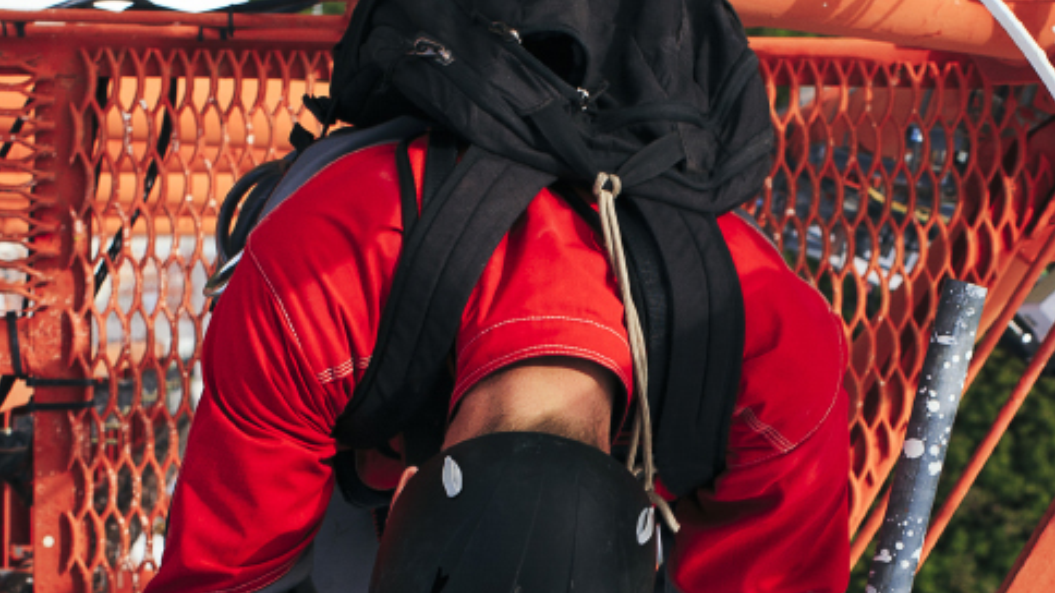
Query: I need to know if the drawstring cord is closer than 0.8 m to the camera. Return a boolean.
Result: false
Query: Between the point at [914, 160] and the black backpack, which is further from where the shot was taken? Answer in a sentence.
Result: Comparing how far the black backpack and the point at [914, 160] are from the camera, the farther is the point at [914, 160].
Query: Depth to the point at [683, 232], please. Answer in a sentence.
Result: The point at [683, 232] lies at roughly 1.32 m from the camera.
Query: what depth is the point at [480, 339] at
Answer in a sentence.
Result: In this image, the depth of the point at [480, 339] is roughly 1.27 m.
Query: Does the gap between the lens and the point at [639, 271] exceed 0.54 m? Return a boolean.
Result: true
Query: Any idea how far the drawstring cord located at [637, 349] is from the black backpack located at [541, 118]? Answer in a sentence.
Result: distance from the drawstring cord located at [637, 349] to the black backpack located at [541, 118] is roughly 0.19 m
